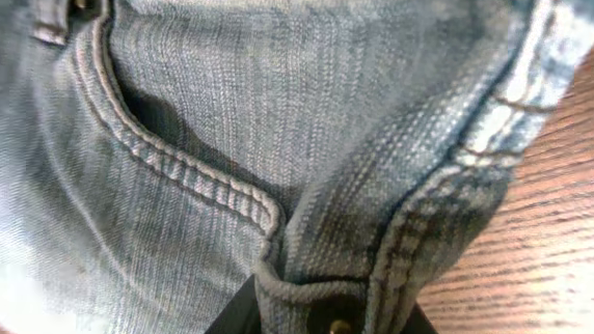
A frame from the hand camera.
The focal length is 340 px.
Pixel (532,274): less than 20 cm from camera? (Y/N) Y
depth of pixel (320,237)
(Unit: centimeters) Pixel (320,237) sits 7.4 cm from the camera.
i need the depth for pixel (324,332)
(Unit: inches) The camera sees pixel (324,332) at a depth of 2.9 in.
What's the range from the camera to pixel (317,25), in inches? Seen from the camera, pixel (317,25) lies at a depth of 3.6 in.
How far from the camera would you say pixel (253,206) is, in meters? Measured from the camera, pixel (253,206) is 0.105 m away.
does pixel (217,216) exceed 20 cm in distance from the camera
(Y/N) N
